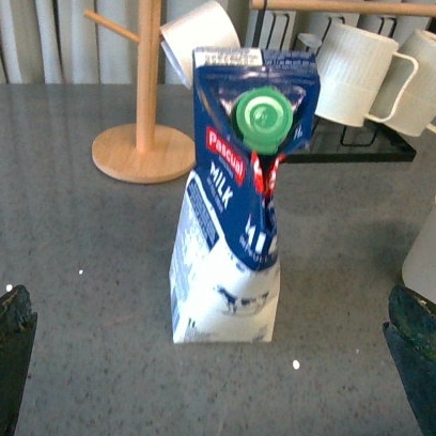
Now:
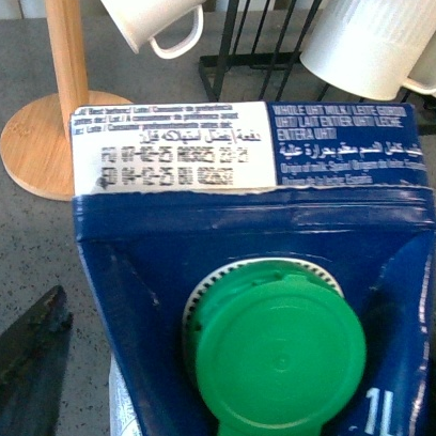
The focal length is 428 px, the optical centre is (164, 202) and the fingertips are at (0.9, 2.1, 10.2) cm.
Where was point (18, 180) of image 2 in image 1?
[105, 168]
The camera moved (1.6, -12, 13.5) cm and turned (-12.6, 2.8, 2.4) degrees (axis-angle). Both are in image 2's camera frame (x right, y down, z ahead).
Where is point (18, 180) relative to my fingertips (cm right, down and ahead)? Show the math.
Same point in image 1: (105, 168)
Lens distortion: small
Corrected for the turn = (105, 168) rotated by (12.6, -2.8, -2.4) degrees = (77, 72)
Shift in y = 72 - 180 = -108 px
Pixels from centre = 72 - 202 = -130 px
Depth = (focal length * move down - pixels from centre * move ahead) / shift = (428 * (-12) - (-130) * 13.5) / (-108) = (-5136 - (-1755)) / (-108) = -3381 / (-108) = 31.3 cm
Right of the camera = (x - centre x) * depth / focal length = (18 - 164) * 31.3 / 428 = -10.7 cm
Down from the camera = (y - centre y) * depth / focal length = (180 - 202) * 31.3 / 428 = -1.6 cm
Offset = (right, down, depth) - fingertips = (-10.7, -1.6, 31.3) - (0.9, 2.1, 10.2) = (-11.6, -3.7, 21.1) cm
Between the fingers? no
